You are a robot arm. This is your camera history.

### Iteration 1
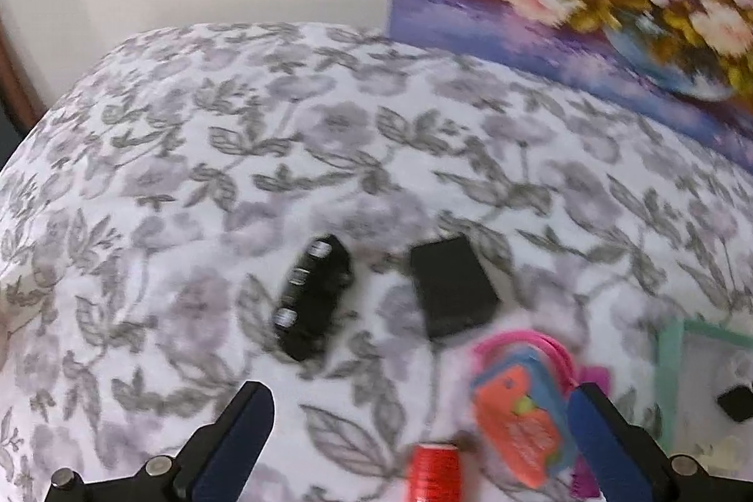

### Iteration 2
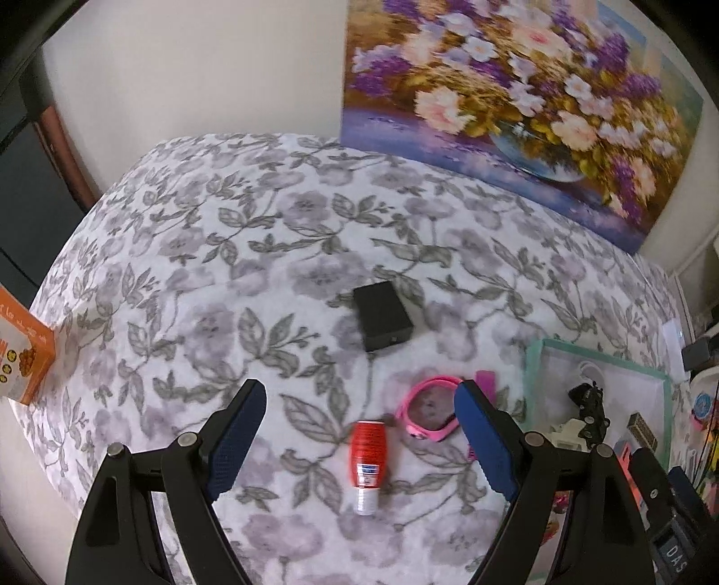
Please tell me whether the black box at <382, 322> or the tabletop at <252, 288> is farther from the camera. The tabletop.
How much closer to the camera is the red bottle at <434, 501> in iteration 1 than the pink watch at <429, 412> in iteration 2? 51 mm.
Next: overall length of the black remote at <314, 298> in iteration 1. 72 mm.
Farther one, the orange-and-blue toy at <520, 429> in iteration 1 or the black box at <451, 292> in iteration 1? The black box.
